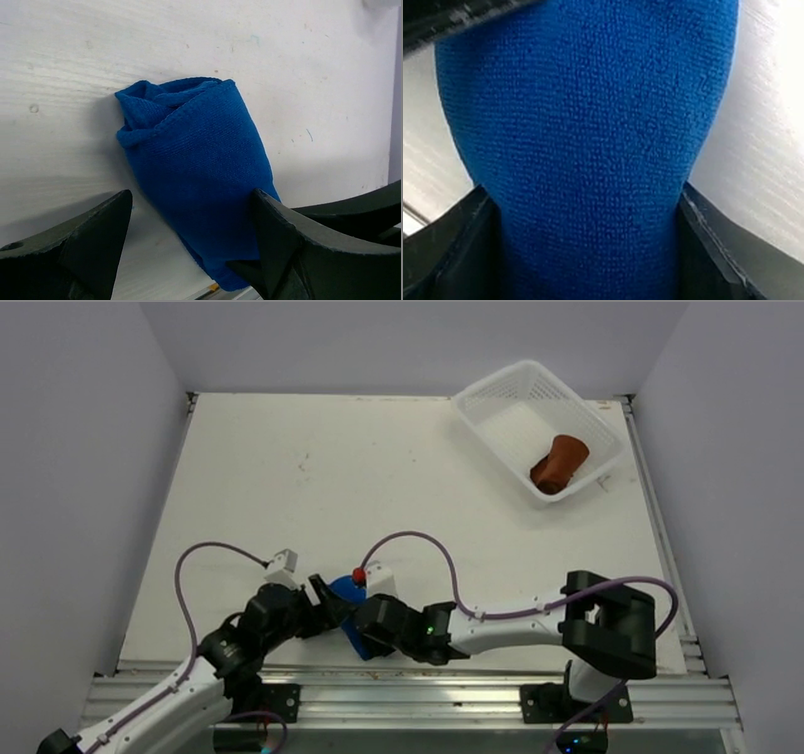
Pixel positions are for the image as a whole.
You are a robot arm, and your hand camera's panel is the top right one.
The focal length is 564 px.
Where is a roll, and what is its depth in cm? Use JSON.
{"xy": [596, 56], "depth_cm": 10.1}
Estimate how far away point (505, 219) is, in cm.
11.2
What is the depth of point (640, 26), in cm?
10.2
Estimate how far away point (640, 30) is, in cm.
10.2
